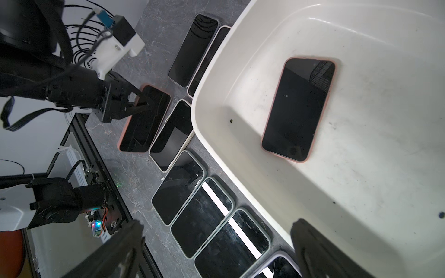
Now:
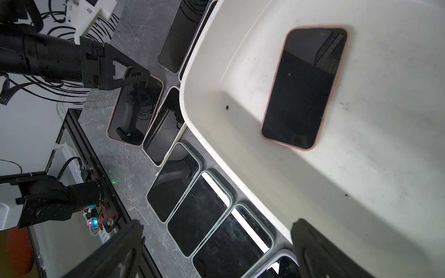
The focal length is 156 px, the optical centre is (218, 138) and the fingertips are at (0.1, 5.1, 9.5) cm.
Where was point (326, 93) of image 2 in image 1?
[318, 113]
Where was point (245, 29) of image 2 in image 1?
[250, 54]
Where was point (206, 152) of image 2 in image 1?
[211, 160]
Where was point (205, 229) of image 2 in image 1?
[208, 232]
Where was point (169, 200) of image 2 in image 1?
[174, 204]
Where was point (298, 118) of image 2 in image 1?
[294, 133]
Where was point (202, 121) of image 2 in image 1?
[209, 132]
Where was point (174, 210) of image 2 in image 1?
[178, 213]
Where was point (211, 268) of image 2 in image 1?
[212, 269]
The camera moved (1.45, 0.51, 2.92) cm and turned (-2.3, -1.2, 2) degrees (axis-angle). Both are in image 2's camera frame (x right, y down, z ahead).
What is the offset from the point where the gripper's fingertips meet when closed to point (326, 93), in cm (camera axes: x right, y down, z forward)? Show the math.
Match in image 1: (318, 113)
Lens distortion: small, but non-square pixels can throw off triangulation
Depth ≈ 19.8 cm
Right of the camera ≈ 13.8 cm
Down from the camera ≈ -5.4 cm
From the fingertips = (right, down, depth) − fingertips = (13.8, -5.4, 19.8) − (0.1, 5.1, 9.5) = (13.7, -10.5, 10.3) cm
Between the fingers? no
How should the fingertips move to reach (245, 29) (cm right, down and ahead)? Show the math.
Match in image 1: (250, 54)
Lens distortion: small
Corrected for the turn = (250, 54) rotated by (2.3, 1.2, -2) degrees = (251, 44)
Shift in y = 44 − 29 = 15 px
Pixels from centre = 44 − 138 = -94 px
Depth = (focal length × move down − pixels from centre × move ahead) / shift = (156 × 0.51 − (-94) × 2.92) / 15 = (79.56 − (-274.48)) / 15 = 354.04 / 15 = 23.6 cm
Right of the camera ≈ 4.2 cm
Down from the camera ≈ -15.5 cm
From the fingertips = (right, down, depth) − fingertips = (4.2, -15.5, 23.6) − (0.1, 5.1, 9.5) = (4.1, -20.6, 14.1) cm
Between the fingers? no
